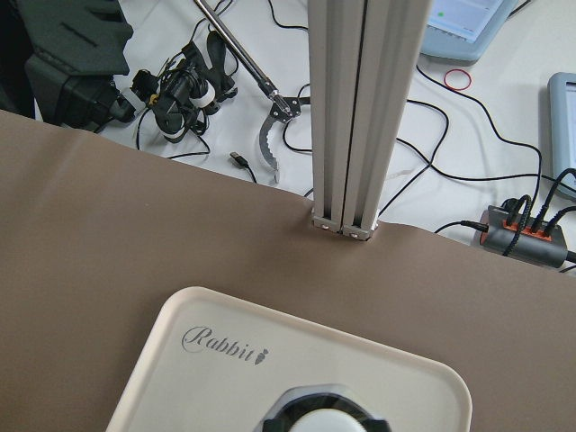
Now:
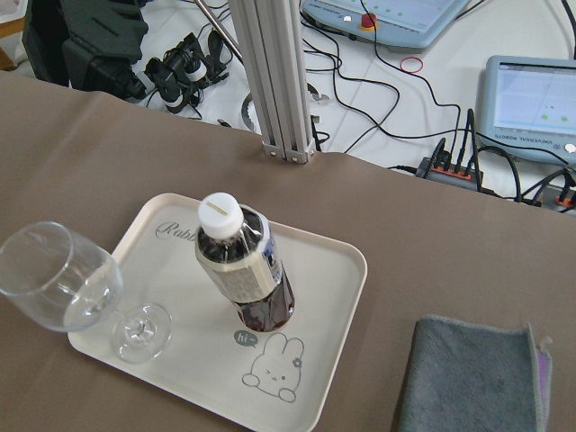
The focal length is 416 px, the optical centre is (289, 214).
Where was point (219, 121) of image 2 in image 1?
[232, 156]
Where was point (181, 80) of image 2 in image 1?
[183, 104]
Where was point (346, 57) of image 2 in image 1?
hidden
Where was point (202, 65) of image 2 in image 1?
[209, 87]
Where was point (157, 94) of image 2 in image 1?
[148, 114]
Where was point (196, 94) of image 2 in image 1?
[201, 119]
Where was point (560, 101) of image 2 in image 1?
out of view
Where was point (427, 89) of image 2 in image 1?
[483, 115]
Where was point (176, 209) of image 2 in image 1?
[206, 307]
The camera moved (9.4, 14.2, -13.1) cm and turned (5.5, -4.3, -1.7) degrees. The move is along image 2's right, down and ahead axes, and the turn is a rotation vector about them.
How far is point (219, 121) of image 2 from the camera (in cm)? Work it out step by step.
In image 1: (232, 156)
Lens distortion: small
Corrected for the turn = (232, 156) rotated by (-5.5, 4.3, 1.7) degrees = (265, 195)
Parallax in y = 195 − 121 = 74 px
Pixels from centre = 195 − 214 = -19 px
Depth = (focal length × move down − pixels from centre × move ahead) / parallax = (416 × 14.2 − (-19) × (-13.1)) / 74 = (5907.2 − 248.9) / 74 = 5658.3 / 74 = 76.5 cm
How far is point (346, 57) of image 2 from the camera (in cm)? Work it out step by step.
In image 1: hidden, so can't triangulate
Depth by eye ≈ 83.3 cm
